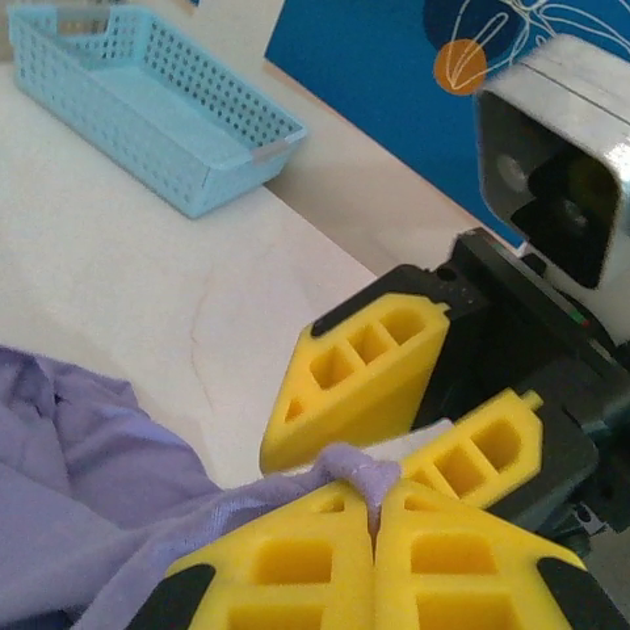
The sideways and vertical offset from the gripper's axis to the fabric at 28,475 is 8.3 in left and 6.0 in down.
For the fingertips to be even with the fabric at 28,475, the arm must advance 6.6 in.
